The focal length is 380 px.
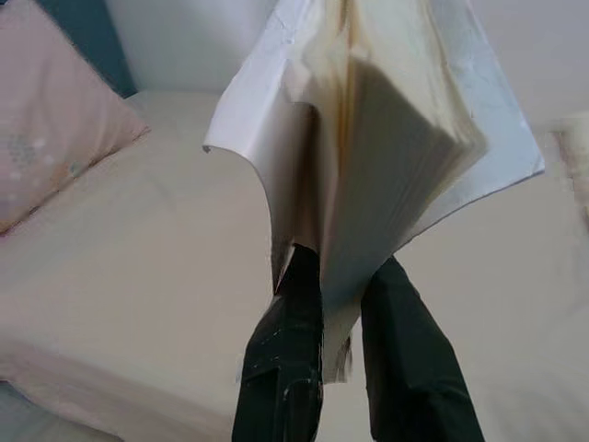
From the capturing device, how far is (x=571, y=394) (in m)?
0.425

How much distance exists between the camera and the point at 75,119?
864mm

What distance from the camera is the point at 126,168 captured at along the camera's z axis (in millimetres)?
895

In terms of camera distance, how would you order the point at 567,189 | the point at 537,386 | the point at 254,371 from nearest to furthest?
the point at 254,371 → the point at 537,386 → the point at 567,189

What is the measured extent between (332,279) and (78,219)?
2.773 ft

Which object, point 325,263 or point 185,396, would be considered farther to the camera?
point 185,396

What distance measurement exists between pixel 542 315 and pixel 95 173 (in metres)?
0.933

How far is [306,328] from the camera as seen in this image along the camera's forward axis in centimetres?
6.6

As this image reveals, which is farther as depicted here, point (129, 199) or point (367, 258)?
point (129, 199)

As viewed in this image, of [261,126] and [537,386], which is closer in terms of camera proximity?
[261,126]

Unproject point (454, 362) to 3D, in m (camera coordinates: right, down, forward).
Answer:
(0.028, 0.025, 0.066)

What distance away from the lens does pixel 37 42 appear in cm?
83.8

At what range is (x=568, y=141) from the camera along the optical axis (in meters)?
0.744

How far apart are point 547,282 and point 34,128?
99.7 cm

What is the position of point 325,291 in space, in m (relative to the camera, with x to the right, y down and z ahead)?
(0.006, 0.015, 0.081)

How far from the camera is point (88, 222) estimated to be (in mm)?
776

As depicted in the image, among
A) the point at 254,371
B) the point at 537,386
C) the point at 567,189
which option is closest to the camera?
the point at 254,371

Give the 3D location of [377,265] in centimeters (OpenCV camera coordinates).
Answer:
(1.6, 0.9, 7.6)

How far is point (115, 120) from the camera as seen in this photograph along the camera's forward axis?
0.947 metres

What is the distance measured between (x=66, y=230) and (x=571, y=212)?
3.123ft

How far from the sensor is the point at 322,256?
7.7 cm

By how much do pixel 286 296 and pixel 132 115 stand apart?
107.8 cm
